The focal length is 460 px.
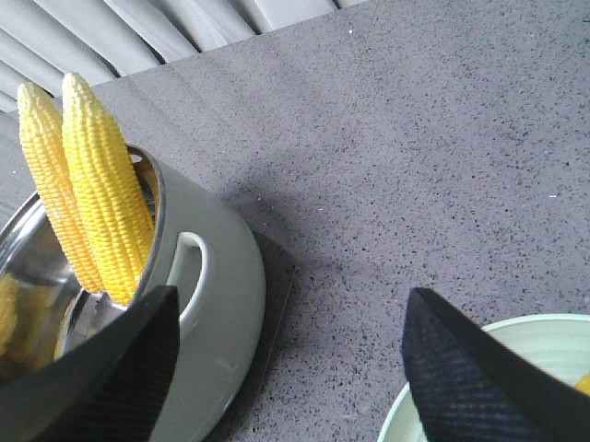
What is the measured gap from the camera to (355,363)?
0.316 metres

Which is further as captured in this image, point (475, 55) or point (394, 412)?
point (475, 55)

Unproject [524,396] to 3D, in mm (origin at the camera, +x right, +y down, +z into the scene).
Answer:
(36, 30, 72)

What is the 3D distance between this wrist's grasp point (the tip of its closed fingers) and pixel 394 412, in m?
0.171

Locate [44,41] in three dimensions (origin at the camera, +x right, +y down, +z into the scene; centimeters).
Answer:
(-43.0, -28.6, 79.3)

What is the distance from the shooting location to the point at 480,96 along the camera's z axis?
1.234ft

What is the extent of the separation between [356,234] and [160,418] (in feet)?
0.631

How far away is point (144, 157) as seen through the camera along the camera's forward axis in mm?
334

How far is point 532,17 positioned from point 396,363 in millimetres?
309

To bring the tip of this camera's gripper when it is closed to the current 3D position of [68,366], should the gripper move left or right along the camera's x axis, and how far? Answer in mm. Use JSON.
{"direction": "left", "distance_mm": 38}

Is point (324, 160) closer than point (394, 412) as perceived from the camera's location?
No

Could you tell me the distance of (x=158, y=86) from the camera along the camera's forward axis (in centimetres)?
72.4

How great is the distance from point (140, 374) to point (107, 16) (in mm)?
728

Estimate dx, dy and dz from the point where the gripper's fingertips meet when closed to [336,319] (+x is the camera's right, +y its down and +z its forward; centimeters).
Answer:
(3.1, 5.4, 22.1)

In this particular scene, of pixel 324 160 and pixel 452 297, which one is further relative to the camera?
pixel 324 160

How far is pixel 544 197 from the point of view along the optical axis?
30.4cm

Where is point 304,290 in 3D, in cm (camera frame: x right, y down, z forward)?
(0.8, 6.8, 37.0)

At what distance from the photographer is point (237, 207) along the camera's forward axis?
1.533ft

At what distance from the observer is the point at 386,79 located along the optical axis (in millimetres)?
448

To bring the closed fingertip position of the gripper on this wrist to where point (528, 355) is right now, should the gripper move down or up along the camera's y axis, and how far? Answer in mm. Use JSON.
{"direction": "down", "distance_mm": 48}

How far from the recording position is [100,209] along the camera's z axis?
32.9 centimetres

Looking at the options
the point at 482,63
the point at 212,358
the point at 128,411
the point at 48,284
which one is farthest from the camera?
the point at 48,284

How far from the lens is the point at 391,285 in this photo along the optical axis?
0.331m

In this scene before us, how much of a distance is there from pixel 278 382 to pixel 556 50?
333 mm

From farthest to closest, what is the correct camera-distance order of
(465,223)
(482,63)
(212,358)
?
(482,63), (465,223), (212,358)

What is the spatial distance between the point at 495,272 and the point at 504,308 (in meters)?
0.026

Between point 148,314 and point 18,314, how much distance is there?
0.392 m
